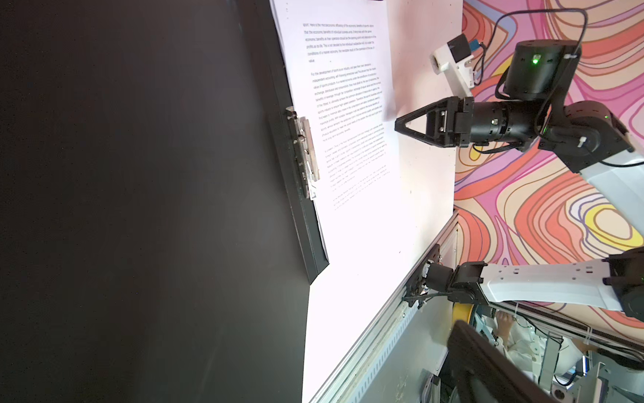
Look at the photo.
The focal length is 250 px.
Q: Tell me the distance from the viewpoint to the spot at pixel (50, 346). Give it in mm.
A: The spot at pixel (50, 346) lies at roughly 154 mm from the camera.
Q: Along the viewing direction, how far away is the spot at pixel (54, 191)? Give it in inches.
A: From where the picture was taken, the spot at pixel (54, 191) is about 5.7 in away.
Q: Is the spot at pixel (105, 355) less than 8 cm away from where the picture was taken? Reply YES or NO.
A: NO
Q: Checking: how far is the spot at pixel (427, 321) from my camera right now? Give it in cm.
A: Relative to the camera, the spot at pixel (427, 321) sits at a depth of 73.9 cm.
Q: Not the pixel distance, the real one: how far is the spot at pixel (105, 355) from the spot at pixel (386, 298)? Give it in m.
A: Measured point to point, the spot at pixel (105, 355) and the spot at pixel (386, 298) are 0.448 m apart.
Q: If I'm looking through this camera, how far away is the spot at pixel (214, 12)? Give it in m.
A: The spot at pixel (214, 12) lies at roughly 0.195 m from the camera.
